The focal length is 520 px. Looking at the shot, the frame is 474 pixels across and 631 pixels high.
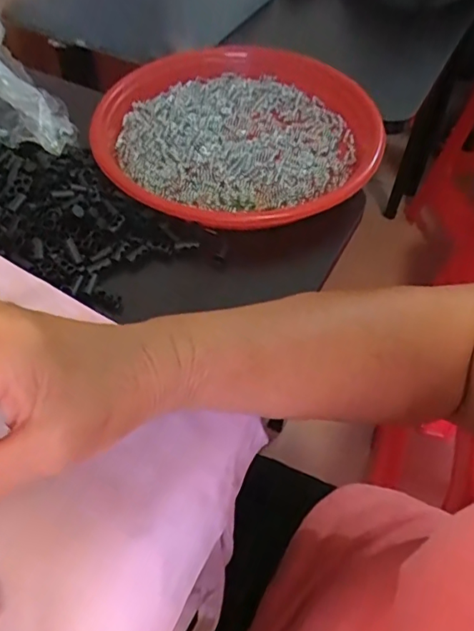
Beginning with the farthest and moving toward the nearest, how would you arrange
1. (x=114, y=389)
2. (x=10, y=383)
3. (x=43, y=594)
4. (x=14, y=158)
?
(x=14, y=158), (x=43, y=594), (x=114, y=389), (x=10, y=383)

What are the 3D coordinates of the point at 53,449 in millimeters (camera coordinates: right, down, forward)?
(-67, 49, 191)

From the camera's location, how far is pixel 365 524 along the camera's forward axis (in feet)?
1.39

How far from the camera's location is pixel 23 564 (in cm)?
24.9

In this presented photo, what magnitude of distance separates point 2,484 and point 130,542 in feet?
0.29

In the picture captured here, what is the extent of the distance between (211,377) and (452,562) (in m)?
0.13

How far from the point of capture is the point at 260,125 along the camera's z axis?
18.22 inches

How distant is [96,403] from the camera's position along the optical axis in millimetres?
203

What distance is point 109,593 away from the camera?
0.818 feet

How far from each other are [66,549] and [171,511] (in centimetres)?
5.4

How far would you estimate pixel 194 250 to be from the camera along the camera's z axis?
374mm

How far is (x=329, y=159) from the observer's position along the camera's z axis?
0.44 meters

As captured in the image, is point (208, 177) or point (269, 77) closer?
point (208, 177)

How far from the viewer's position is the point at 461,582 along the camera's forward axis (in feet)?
0.71

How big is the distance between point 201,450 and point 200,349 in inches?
2.76

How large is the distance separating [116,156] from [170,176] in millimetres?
54

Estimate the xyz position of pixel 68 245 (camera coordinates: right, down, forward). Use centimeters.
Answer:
(-11.6, -4.8, 35.9)

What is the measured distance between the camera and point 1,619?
0.23m

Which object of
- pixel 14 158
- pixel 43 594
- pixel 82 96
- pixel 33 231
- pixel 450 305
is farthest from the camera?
pixel 82 96

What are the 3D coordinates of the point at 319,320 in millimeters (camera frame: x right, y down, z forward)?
(47, 3, 294)

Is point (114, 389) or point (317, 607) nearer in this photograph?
point (114, 389)

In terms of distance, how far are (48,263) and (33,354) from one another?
7.10 inches

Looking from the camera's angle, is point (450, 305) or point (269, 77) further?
point (269, 77)
